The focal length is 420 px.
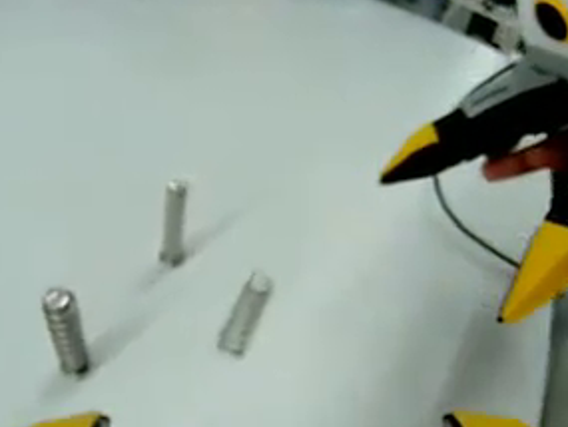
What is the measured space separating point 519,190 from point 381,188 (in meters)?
0.212

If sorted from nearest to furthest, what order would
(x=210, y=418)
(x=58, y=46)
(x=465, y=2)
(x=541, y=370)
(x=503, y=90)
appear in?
(x=210, y=418) → (x=503, y=90) → (x=541, y=370) → (x=58, y=46) → (x=465, y=2)

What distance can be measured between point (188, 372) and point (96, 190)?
6.33 inches

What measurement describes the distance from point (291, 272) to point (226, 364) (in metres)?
0.083

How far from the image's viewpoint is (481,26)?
196.73 inches

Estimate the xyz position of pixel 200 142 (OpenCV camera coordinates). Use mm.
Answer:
(-75, -64, 372)

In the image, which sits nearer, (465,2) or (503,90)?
(503,90)

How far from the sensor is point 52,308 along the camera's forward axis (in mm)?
150

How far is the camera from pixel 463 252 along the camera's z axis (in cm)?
33.6

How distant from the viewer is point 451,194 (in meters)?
0.408

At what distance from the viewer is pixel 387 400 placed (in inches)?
8.44

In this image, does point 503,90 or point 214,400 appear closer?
point 214,400

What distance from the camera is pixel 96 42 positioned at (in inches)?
20.74

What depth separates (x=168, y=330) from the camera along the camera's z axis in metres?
0.219

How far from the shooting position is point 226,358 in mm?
215

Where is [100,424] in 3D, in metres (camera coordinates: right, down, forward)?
(-0.045, 0.052, 0.089)

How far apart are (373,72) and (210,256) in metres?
0.517

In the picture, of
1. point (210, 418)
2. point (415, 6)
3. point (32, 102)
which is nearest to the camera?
point (210, 418)

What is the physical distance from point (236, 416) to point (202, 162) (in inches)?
8.59

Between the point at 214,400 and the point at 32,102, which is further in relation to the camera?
the point at 32,102

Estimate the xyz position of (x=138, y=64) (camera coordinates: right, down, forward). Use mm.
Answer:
(-181, -187, 487)

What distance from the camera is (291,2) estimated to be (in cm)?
101.5

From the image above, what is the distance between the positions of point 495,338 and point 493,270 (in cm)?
7.7
